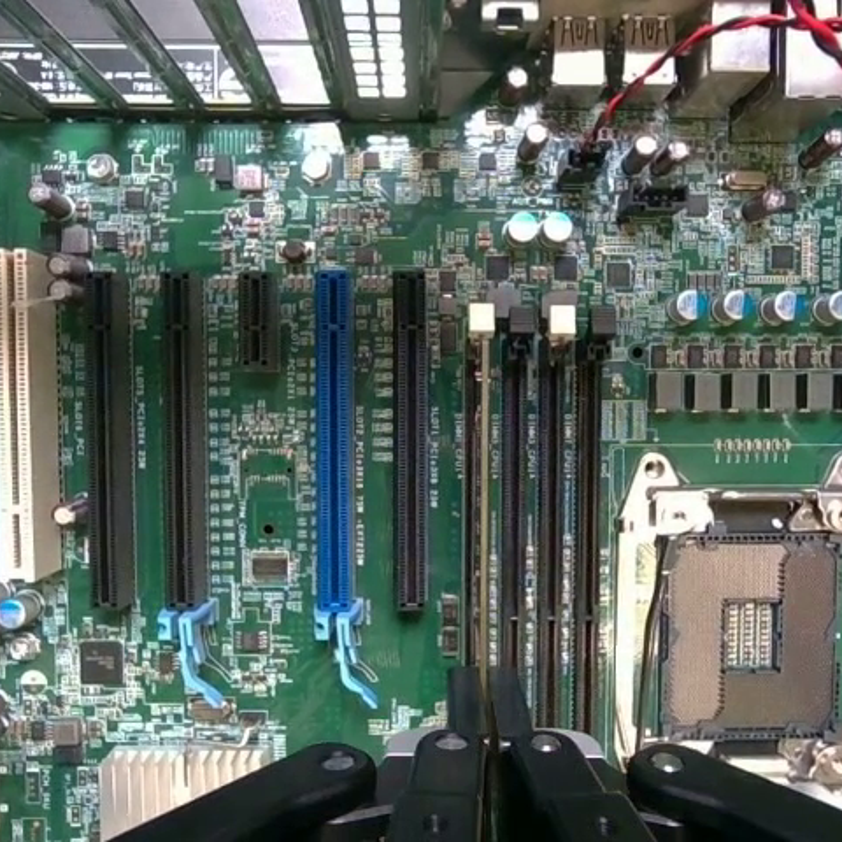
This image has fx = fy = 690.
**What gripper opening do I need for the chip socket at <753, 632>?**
5.0 centimeters.

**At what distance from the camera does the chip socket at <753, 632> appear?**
19.5 centimeters.

